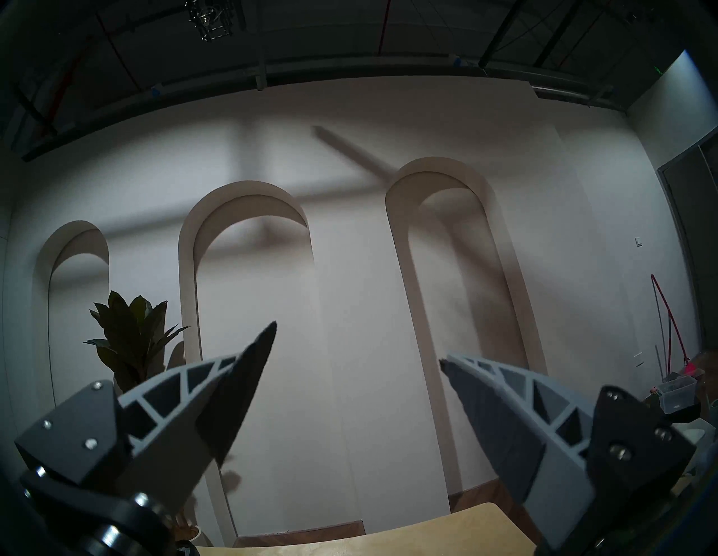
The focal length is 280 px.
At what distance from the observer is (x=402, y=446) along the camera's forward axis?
1.406m

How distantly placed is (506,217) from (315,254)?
50.73 inches

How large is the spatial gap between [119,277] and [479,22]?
196.52 inches

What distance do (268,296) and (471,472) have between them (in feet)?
5.601

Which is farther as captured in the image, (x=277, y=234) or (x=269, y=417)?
(x=277, y=234)

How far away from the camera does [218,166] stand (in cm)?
169.2

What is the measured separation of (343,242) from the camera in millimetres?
1638

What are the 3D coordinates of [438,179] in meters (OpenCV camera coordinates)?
(0.623, -0.733, 2.001)

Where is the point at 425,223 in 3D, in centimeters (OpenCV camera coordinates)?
(50.1, -38.0, 191.3)

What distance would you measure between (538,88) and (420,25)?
193.8 cm

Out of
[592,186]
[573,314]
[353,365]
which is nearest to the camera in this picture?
[353,365]

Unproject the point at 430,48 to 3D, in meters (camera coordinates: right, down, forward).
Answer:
(1.071, -3.234, 3.397)

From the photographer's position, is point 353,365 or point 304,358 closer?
point 353,365

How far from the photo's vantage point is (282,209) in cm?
185.2

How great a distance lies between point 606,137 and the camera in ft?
7.693

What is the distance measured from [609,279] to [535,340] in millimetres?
817

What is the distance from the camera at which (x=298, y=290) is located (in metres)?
1.737

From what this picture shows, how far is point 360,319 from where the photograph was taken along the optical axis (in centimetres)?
154.4

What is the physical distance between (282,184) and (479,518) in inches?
70.07

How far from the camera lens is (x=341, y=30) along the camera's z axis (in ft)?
9.821

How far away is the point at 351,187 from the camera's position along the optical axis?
172.5 cm

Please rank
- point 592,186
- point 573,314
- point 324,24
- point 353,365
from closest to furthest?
point 353,365, point 573,314, point 592,186, point 324,24

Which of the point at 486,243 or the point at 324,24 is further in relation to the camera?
the point at 324,24
